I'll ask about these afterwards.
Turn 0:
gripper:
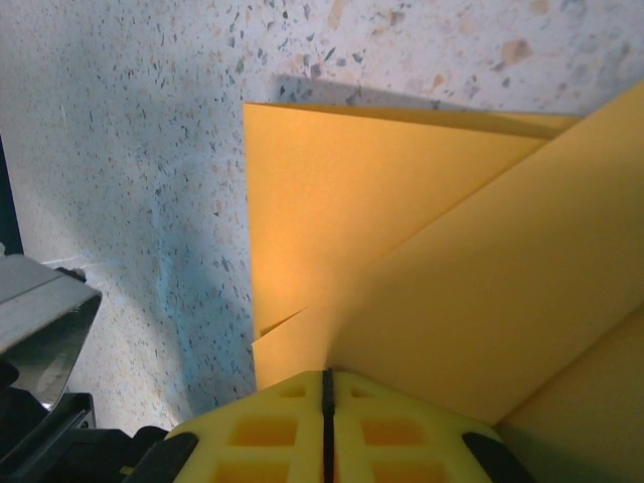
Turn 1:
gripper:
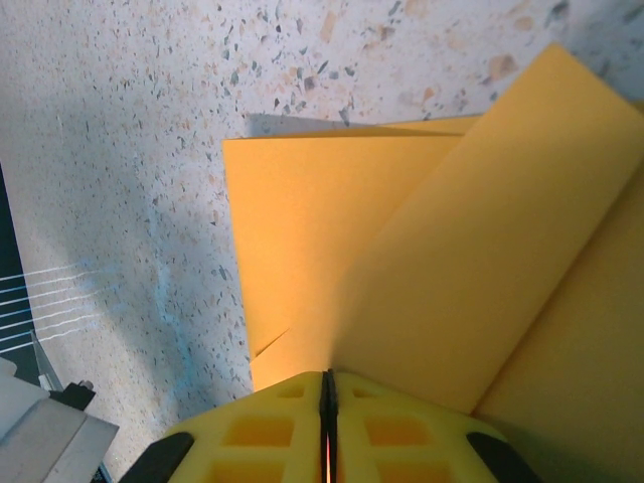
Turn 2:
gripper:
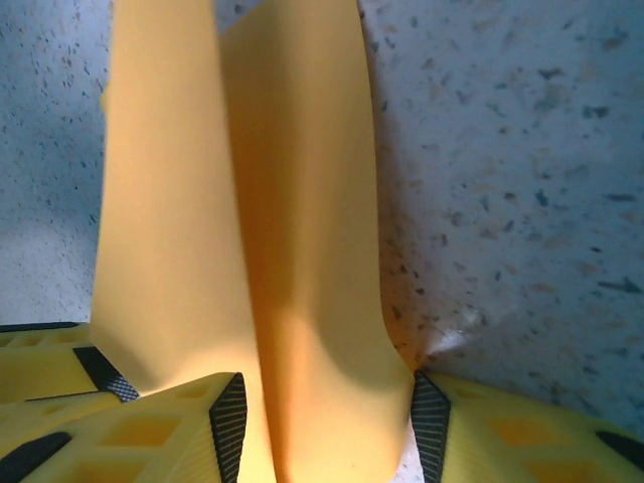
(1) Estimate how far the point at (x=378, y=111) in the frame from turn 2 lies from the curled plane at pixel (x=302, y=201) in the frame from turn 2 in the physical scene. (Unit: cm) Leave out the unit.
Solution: 2.4
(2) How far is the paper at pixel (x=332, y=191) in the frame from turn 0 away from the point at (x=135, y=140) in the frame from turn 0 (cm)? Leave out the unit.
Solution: 12.2
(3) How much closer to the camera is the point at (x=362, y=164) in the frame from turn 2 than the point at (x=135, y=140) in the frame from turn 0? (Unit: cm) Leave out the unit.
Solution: 8.4
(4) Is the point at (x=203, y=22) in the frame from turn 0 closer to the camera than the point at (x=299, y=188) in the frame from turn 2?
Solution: nope
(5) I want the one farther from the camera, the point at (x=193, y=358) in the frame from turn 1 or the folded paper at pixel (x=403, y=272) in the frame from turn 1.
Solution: point at (x=193, y=358) in the frame from turn 1
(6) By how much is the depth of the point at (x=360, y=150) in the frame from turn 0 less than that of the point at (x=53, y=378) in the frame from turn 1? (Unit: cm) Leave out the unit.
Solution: 43.3
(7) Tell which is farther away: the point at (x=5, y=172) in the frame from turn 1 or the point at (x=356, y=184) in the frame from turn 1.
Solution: point at (x=5, y=172) in the frame from turn 1
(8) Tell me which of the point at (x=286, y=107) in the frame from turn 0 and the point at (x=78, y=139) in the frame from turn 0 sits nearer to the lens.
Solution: point at (x=286, y=107) in the frame from turn 0
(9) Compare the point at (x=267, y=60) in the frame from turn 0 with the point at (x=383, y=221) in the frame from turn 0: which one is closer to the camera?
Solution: point at (x=383, y=221) in the frame from turn 0
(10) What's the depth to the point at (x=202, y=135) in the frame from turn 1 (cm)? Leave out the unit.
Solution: 12.0
